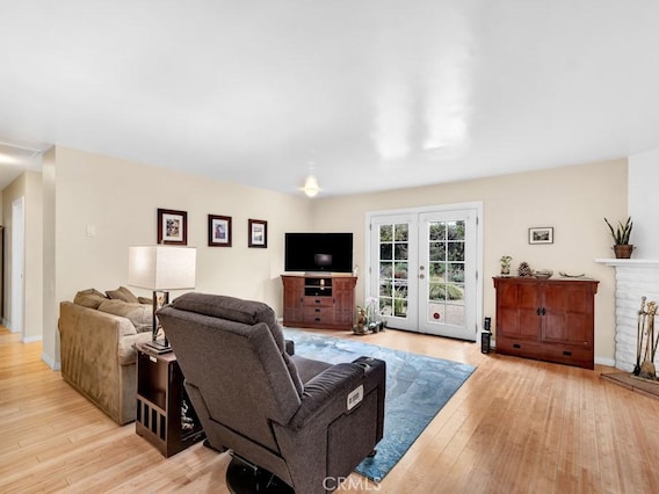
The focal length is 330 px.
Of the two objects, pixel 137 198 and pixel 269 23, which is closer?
pixel 269 23

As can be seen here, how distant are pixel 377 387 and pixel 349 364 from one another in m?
0.25

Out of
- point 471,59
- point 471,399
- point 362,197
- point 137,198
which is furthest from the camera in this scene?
point 362,197

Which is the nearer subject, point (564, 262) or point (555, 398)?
point (555, 398)

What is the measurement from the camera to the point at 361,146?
3.48 m

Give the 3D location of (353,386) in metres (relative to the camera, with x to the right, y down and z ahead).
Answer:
(0.12, 0.71, 1.69)

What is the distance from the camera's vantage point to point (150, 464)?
196 cm

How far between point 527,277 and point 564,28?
3149 millimetres

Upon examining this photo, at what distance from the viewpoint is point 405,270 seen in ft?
18.5

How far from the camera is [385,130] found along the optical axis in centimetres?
303

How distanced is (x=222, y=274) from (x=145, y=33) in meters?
3.77

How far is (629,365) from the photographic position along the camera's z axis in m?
3.79

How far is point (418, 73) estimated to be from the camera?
6.83 ft

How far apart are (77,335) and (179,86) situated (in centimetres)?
236

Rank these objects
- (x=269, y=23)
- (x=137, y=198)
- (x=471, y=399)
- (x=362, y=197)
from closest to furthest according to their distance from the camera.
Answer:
(x=269, y=23)
(x=471, y=399)
(x=137, y=198)
(x=362, y=197)

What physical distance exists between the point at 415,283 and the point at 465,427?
3110mm

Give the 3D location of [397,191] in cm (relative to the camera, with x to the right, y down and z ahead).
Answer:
(114, -94, 572)

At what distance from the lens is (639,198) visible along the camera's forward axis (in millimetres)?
3788

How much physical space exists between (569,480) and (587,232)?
3.18m

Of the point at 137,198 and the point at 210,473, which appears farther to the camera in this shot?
the point at 137,198

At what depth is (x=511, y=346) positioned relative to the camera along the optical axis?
4307 mm

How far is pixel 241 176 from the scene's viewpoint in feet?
15.7

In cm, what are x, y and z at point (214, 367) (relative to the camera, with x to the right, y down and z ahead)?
(-54, 56, 153)
